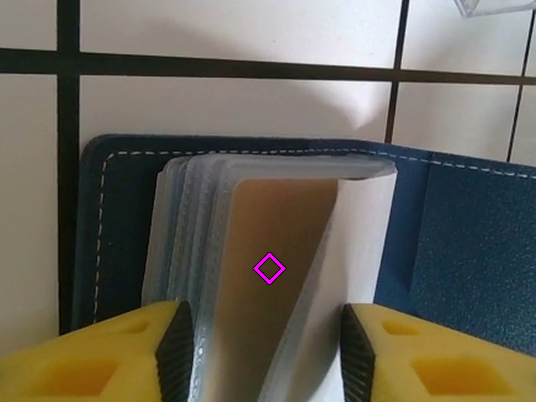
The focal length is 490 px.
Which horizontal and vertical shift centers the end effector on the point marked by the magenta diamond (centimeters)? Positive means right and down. (0.0, -1.4)
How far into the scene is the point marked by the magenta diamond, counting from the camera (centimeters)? 8.7
